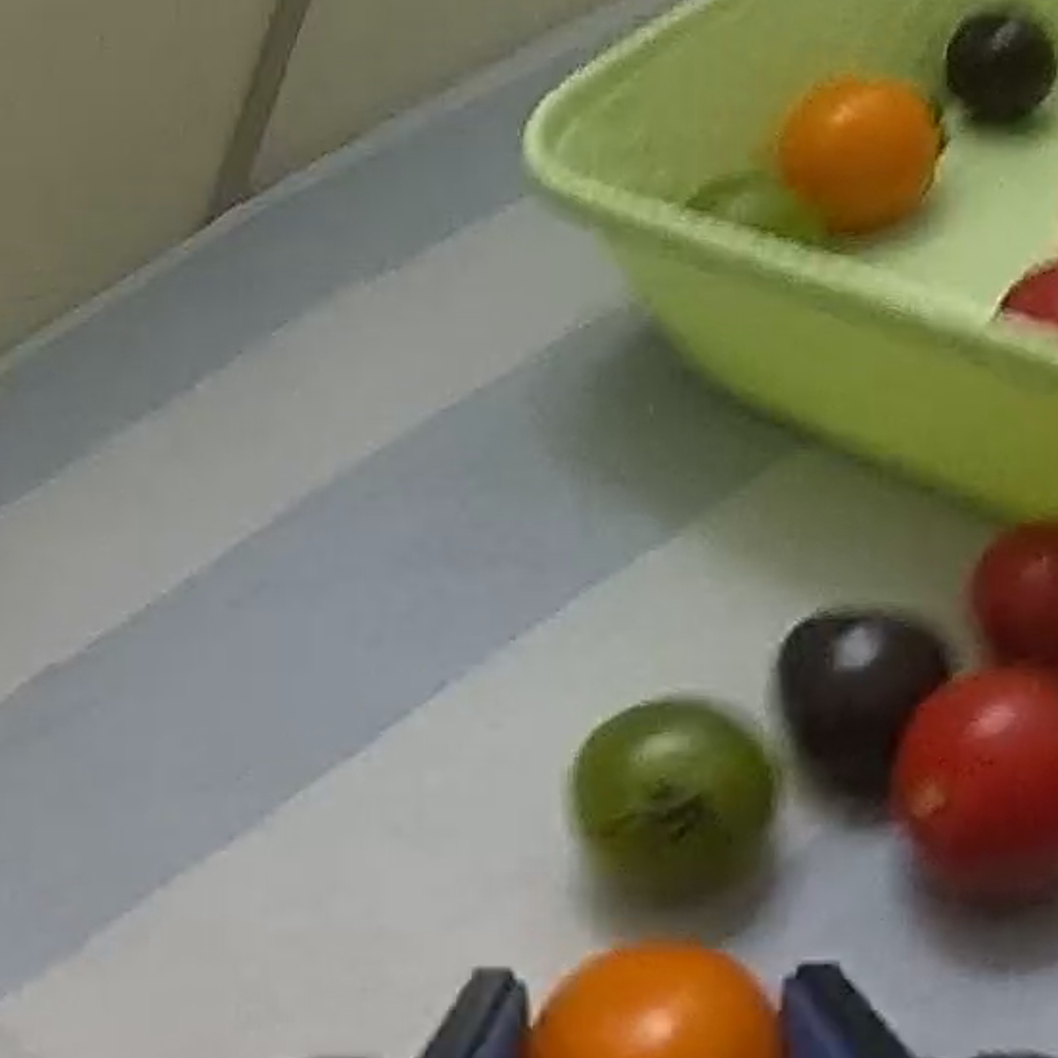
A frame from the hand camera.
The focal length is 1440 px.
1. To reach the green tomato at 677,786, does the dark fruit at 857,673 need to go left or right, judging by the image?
left
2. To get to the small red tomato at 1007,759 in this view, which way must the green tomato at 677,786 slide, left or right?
right
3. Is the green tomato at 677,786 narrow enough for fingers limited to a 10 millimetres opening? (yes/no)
No.
